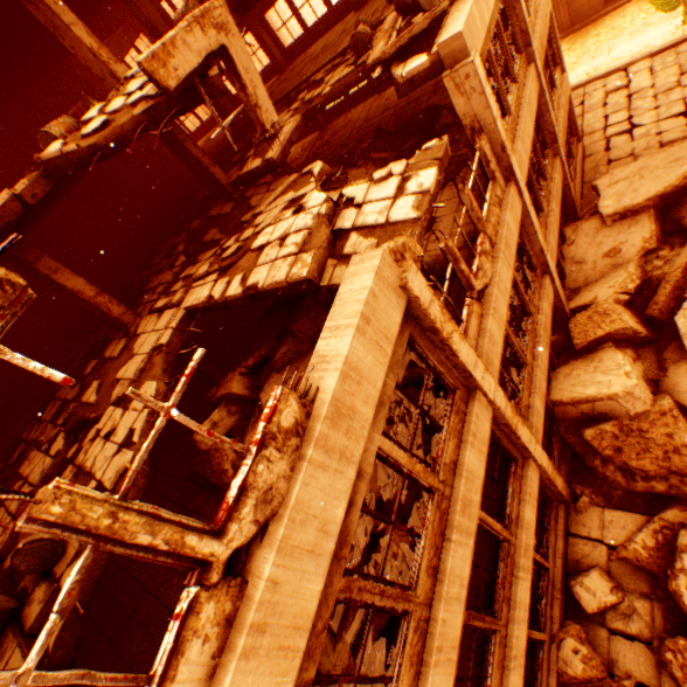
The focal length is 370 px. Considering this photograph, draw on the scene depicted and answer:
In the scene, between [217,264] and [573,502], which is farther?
[573,502]

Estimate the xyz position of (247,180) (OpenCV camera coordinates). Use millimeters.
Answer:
(-2787, -4700, 10711)

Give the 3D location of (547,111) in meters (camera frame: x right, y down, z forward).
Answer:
(6.05, -6.89, 11.25)

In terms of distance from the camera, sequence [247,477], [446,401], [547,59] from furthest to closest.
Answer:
[547,59] > [446,401] > [247,477]

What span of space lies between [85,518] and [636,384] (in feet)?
32.0

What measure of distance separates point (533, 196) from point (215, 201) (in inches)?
364

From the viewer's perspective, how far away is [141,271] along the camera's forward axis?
11.8 metres

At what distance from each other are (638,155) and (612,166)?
31.8 inches

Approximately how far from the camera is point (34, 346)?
43.8ft

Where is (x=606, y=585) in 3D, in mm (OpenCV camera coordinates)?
(5832, 5372, 8426)

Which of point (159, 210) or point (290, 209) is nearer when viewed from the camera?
point (290, 209)

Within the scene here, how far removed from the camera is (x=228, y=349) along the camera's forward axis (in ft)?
38.6

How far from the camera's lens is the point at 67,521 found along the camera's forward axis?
75.6 inches

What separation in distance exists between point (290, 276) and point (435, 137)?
731 centimetres

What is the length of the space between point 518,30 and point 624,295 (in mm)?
7436

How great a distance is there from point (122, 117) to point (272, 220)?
286 centimetres

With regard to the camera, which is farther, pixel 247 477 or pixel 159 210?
pixel 159 210

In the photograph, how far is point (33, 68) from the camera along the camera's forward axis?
1248cm

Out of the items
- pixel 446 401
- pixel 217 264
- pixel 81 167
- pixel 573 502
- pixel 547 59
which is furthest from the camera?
pixel 547 59

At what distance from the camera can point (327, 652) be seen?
14.9 feet

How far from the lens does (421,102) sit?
44.3 feet

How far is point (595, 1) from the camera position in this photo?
873 inches

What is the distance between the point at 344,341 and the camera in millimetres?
3606
